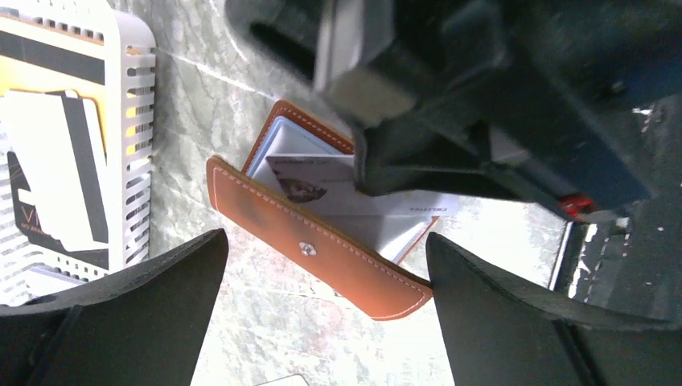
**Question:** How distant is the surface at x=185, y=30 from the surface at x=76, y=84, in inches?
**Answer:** 2.4 inches

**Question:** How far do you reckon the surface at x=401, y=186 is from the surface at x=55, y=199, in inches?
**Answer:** 8.0 inches

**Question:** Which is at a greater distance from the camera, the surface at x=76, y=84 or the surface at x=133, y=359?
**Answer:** The surface at x=76, y=84

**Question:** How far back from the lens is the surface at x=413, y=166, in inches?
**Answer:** 4.6 inches

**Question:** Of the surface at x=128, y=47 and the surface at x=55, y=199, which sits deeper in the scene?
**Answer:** The surface at x=55, y=199

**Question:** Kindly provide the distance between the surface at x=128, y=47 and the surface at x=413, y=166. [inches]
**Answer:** 5.6 inches

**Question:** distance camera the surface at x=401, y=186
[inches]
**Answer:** 5.5 inches

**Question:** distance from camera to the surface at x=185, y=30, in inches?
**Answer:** 6.9 inches

